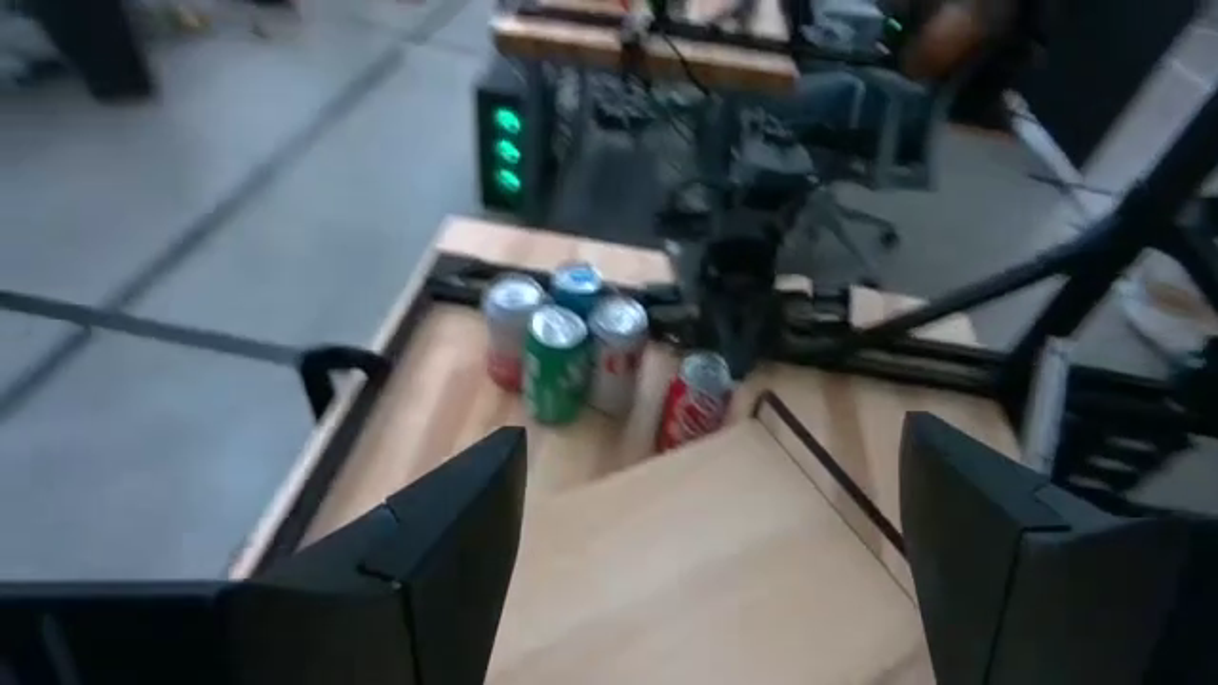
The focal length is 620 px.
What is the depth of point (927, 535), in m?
0.089
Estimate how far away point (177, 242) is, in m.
2.141
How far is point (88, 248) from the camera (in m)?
2.074
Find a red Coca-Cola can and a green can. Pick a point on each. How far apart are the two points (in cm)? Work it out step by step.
Red Coca-Cola can: pixel (699, 391), depth ~ 56.7 cm
Green can: pixel (556, 343), depth ~ 58.5 cm
Gap across the image ~ 14.0 cm
Depth gap = 58.5 - 56.7 = 1.8 cm
Straight-line distance = sqrt(gap across the image**2 + depth gap**2) = sqrt(14.0**2 + 1.8**2) = 14.1 cm
